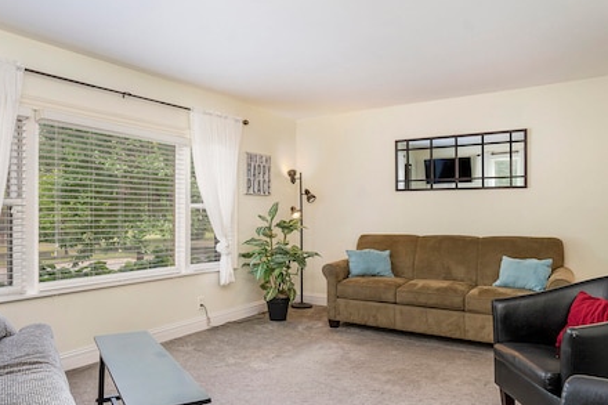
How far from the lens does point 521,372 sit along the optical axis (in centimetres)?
237

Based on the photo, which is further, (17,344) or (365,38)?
(365,38)

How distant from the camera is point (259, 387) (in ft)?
9.97

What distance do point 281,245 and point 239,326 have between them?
43.6 inches

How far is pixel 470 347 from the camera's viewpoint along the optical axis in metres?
4.22

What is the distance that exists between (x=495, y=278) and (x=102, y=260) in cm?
371

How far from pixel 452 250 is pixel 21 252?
4.06 meters

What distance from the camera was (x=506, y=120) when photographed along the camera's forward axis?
498 centimetres

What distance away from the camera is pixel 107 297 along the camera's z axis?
3558 millimetres

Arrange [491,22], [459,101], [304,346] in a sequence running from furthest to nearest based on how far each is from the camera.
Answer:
1. [459,101]
2. [304,346]
3. [491,22]

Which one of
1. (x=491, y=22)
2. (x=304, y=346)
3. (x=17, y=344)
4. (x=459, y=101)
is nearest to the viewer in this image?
(x=17, y=344)

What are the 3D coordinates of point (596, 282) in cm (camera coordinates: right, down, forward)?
(167, 47, 280)

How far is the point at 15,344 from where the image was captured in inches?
81.4

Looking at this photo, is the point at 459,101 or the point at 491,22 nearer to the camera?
the point at 491,22

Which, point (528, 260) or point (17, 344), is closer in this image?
point (17, 344)

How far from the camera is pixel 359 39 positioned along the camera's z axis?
3375 mm

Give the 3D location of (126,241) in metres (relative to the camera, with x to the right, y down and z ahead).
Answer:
(-1.58, 0.35, 3.80)

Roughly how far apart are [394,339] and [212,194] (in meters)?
2.31

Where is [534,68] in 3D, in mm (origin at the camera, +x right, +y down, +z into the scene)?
(1992, -1173, 4228)

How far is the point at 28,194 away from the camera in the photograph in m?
3.04

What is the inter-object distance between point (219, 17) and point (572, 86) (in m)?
3.64

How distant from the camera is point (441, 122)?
17.3ft

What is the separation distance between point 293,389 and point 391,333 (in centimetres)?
187
